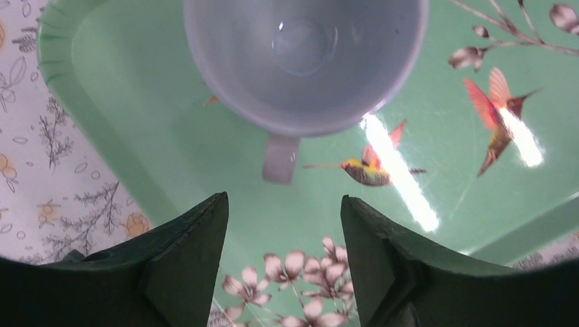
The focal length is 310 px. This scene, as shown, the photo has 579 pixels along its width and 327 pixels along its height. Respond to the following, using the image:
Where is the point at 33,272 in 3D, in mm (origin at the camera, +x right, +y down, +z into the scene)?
(-33, 14, 40)

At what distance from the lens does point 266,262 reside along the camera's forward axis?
236 millimetres

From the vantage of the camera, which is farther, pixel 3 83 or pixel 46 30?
pixel 3 83

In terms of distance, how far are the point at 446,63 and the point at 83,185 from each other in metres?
0.268

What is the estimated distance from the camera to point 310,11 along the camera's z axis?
0.639 feet

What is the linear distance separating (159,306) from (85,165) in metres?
0.194

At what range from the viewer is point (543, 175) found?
22.1cm

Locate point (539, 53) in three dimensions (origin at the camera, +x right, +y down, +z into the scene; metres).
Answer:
(0.163, -0.072, 0.203)

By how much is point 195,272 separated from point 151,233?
0.020 m

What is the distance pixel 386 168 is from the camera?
0.220m

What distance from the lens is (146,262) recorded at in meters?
0.069

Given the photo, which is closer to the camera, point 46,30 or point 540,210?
point 46,30

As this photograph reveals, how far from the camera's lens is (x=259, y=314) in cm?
24.5

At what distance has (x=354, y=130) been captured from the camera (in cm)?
21.4

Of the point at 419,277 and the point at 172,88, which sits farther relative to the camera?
the point at 172,88

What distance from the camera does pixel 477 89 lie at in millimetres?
208

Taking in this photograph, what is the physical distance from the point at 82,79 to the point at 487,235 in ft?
1.014
